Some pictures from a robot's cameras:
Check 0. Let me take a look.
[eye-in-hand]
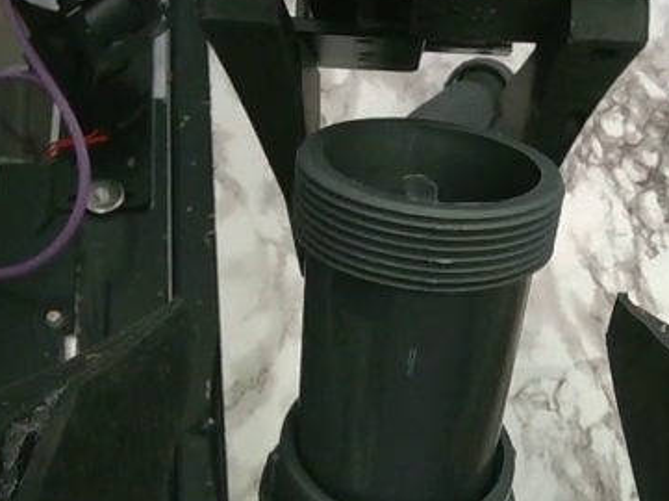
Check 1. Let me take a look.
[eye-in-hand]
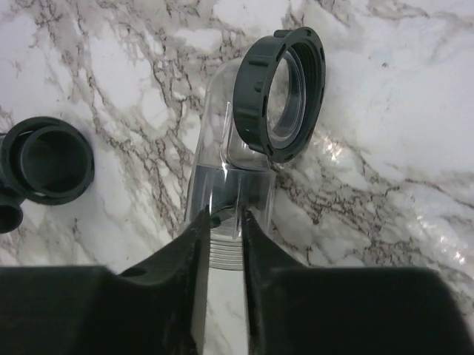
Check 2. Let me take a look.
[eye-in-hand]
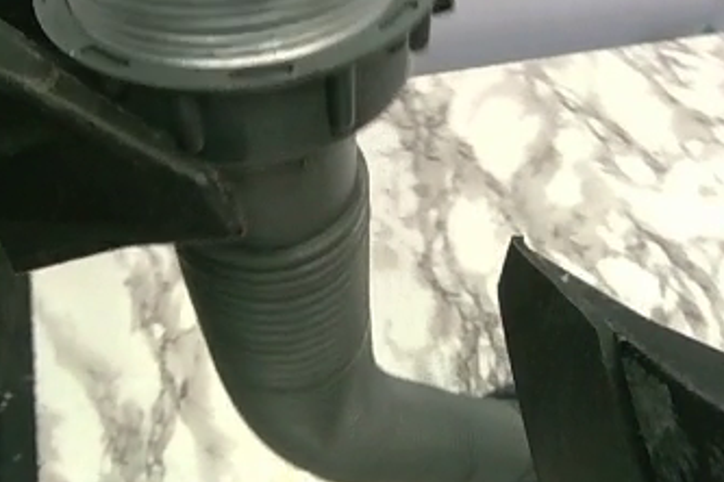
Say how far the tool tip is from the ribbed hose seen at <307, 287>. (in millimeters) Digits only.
34

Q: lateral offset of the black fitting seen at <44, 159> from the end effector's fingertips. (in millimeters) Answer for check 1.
156 left

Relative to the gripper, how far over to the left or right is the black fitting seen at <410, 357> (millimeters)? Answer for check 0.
2 right

